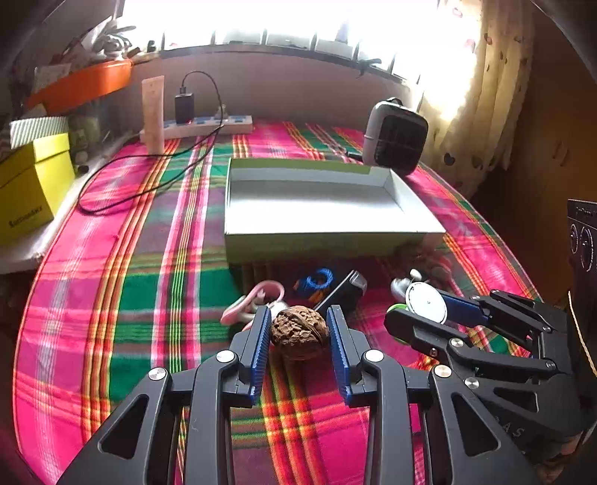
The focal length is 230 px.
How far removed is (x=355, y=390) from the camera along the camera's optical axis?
0.214 feet

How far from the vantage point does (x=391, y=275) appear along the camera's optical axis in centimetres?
22.0

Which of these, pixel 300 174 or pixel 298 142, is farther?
pixel 298 142

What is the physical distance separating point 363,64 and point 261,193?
611 mm

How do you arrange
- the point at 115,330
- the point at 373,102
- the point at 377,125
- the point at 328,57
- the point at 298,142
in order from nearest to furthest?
the point at 115,330 → the point at 377,125 → the point at 298,142 → the point at 328,57 → the point at 373,102

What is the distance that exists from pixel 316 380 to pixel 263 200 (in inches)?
8.04

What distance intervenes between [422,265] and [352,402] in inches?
7.47

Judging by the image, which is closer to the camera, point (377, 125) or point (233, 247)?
point (233, 247)

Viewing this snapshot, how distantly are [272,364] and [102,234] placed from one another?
233mm

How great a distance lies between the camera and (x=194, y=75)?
422 millimetres

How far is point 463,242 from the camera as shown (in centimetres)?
29.1

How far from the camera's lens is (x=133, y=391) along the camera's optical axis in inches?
2.04

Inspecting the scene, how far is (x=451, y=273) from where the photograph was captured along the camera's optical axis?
218 millimetres

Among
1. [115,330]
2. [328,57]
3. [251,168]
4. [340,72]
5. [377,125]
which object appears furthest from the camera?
[340,72]

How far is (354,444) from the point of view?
0.11m

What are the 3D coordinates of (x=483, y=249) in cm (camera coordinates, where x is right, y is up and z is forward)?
(31.0, 0.7, 29.4)

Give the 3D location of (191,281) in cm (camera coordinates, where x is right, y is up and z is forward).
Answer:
(-9.1, -2.3, 17.9)

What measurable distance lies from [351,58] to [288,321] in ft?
2.48

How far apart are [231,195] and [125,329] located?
19.2 cm

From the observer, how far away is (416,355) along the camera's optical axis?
0.530ft

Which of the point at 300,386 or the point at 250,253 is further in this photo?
the point at 250,253

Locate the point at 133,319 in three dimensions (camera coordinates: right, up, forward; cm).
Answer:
(-13.2, -5.2, 14.4)

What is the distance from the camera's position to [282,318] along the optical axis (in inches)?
4.33
